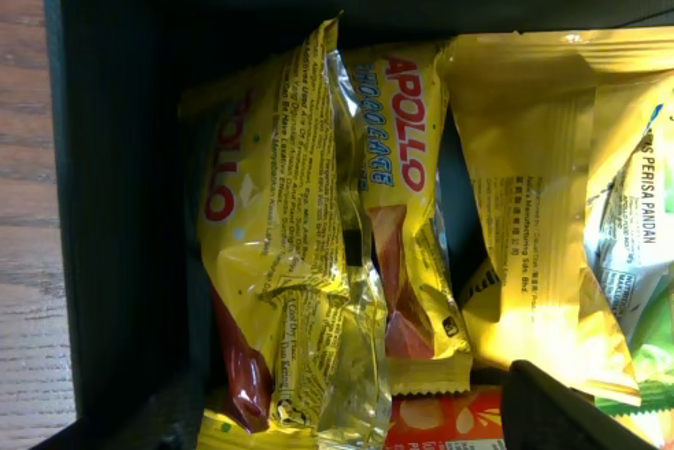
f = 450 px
[request] Where's the yellow Apollo snack packet @ column 392, row 72 relative to the claw, left or right?
[reply] right
[request] tell me up or down in the wrist image to point at the yellow Apollo snack packet @ column 392, row 72
[reply] up
[request] How far is it, along the gripper's heading, from the fingertips to the yellow Apollo snack packet @ column 392, row 72?
[reply] ~50 mm
